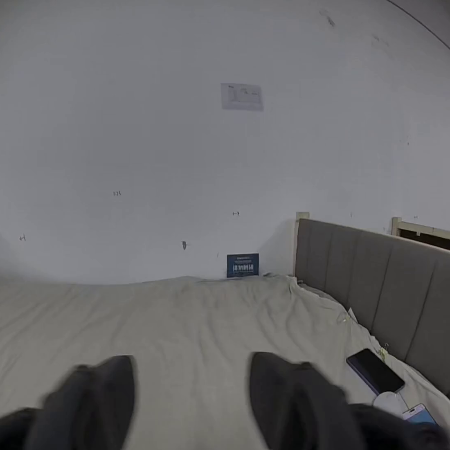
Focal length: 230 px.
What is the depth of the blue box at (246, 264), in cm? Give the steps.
True span: about 17.4 cm
Endpoints: (227, 266), (258, 264)
Span in pixels = sqrt((258 - 227)^2 + (266 - 264)^2) = 31 px
Distance = focal length * true span / span in pixels = 230 * 17.4 / 31 = 129.1 cm
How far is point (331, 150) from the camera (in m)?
1.113
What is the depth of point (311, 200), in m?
1.177
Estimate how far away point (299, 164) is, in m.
1.131
